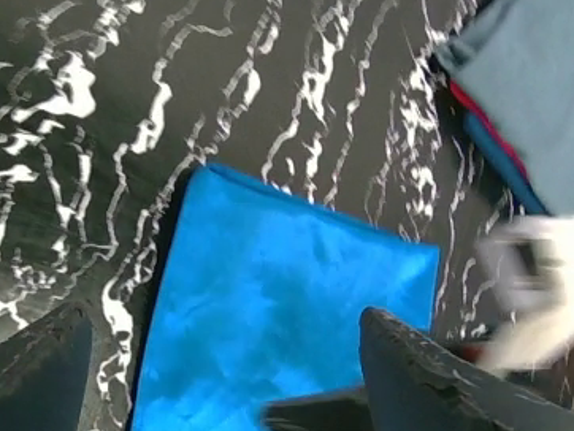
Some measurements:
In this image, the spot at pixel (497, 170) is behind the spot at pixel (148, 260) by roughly 8 inches.
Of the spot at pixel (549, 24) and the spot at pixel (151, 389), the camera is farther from the spot at pixel (549, 24).
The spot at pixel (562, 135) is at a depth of 23 inches.
